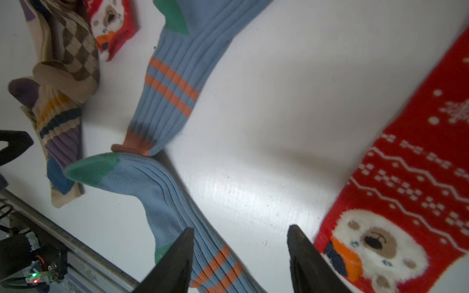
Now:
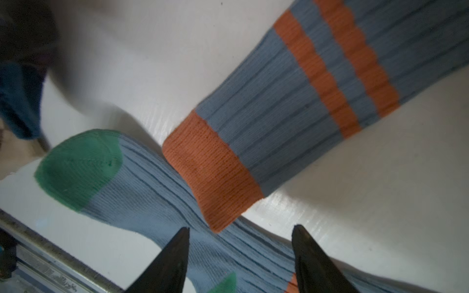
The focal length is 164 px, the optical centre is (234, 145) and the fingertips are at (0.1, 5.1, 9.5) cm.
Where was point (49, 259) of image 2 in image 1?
[83, 257]
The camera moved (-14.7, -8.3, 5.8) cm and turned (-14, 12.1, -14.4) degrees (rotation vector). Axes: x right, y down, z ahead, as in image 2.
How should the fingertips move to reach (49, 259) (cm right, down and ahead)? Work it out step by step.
Same point in image 1: (83, 257)
Lens distortion: small
With the camera's turn undone = (83, 257) rotated by (14, -12.1, 14.4) degrees = (4, 178)
Disparity in y = 178 - 259 = -81 px
Pixels from centre = 178 - 145 = 33 px
Depth = (focal length · move down - pixels from centre · move ahead) / disparity = (164 · (-8.3) - 33 · 5.8) / (-81) = (-1361.2 - 191.4) / (-81) = -1552.6 / (-81) = 19.2 cm
Right of the camera ≈ -21.7 cm
Down from the camera ≈ 12.6 cm
From the fingertips = (right, down, depth) - fingertips = (-21.7, 12.6, 19.2) - (0.1, 5.1, 9.5) = (-21.8, 7.5, 9.7) cm
Between the fingers? no
